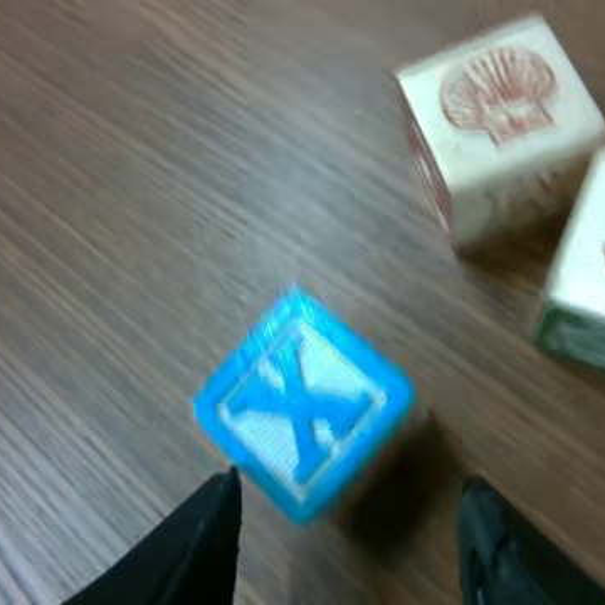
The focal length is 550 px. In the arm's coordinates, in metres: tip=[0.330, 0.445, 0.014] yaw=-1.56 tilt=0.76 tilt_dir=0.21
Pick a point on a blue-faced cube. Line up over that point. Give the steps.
Blue-faced cube: at (305, 402)
Where the gripper would land: (347, 501)
Gap right in the image ≈ -0.006 m
Gap up in the image ≈ 0.016 m
Image right, in the arm's axes = (cos(yaw), sin(yaw)) = (cos(-1.56), sin(-1.56)) = (0.011, -1.000)
Image up, in the arm's axes = (-sin(yaw), cos(yaw)) = (1.000, 0.011)
Move = gap right × image right + gap up × image up = -0.006 × (0.011, -1.000) + 0.016 × (1.000, 0.011) = (0.016, 0.006) m
New position = tip + move = (0.330, 0.445) + (0.016, 0.006) = (0.346, 0.451) m
Length of the move = √(0.016² + 0.006²) = 0.017 m
Lined up before the move (within 0.02 m)? 0.017 < 0.02, so yes
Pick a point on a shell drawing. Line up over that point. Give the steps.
Shell drawing: at (498, 89)
Where the gripper would land: (347, 501)
Gap right in the image ≈ 0.030 m
Gap up in the image ≈ 0.074 m
Image right, in the arm's axes = (cos(yaw), sin(yaw)) = (cos(-1.56), sin(-1.56)) = (0.011, -1.000)
Image up, in the arm's axes = (-sin(yaw), cos(yaw)) = (1.000, 0.011)
Move = gap right × image right + gap up × image up = 0.030 × (0.011, -1.000) + 0.074 × (1.000, 0.011) = (0.074, -0.029) m
New position = tip + move = (0.330, 0.445) + (0.074, -0.029) = (0.404, 0.416) m
Length of the move = √(0.074² + (-0.029)²) = 0.079 m
Lined up before the move (within 0.02 m)? 0.079 ≥ 0.02, so no
